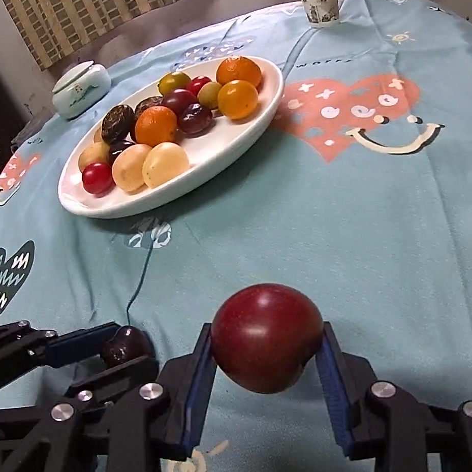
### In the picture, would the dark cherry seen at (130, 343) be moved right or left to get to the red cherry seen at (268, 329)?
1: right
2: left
1

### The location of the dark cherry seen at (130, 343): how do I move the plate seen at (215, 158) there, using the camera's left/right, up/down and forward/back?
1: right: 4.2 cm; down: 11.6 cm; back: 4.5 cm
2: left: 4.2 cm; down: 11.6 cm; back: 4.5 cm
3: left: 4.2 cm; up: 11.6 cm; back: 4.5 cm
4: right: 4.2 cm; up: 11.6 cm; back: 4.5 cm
2

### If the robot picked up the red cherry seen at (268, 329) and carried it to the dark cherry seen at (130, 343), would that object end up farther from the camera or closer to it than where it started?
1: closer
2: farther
2

